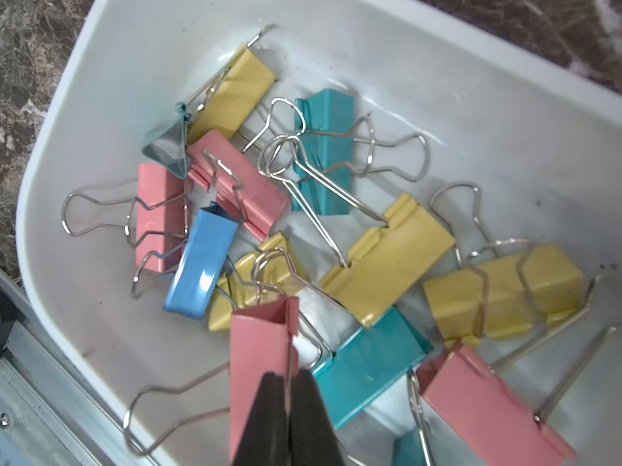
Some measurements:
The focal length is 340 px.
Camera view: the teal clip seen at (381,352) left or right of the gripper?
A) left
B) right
B
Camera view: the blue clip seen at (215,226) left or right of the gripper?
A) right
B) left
B
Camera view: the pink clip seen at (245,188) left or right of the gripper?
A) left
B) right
A
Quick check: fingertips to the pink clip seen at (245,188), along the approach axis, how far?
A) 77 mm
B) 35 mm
A
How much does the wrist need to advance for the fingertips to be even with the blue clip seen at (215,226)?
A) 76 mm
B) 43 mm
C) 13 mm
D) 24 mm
A
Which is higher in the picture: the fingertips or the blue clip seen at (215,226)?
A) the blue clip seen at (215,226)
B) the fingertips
A
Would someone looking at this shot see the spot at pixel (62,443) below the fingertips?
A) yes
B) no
A
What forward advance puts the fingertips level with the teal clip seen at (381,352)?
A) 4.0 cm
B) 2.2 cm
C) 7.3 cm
A
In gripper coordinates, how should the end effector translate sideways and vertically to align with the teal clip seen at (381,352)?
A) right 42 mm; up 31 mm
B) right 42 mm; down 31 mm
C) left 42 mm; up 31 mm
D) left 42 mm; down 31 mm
B
